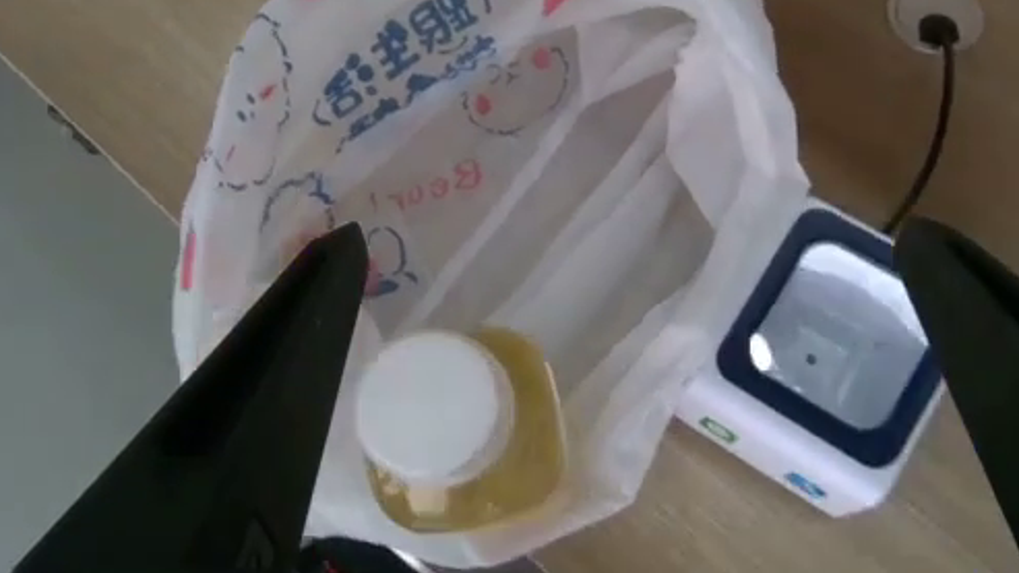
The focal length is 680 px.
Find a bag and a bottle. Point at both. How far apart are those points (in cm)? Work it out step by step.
Bag: pixel (505, 96), depth ~ 39.1 cm
Bottle: pixel (459, 420), depth ~ 16.3 cm
Gap across the image ~ 13.9 cm
Depth gap = 39.1 - 16.3 = 22.8 cm
Straight-line distance = sqrt(gap across the image**2 + depth gap**2) = sqrt(13.9**2 + 22.8**2) = 26.7 cm
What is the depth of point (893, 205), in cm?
36.9
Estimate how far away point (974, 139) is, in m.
0.382
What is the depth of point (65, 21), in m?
0.424
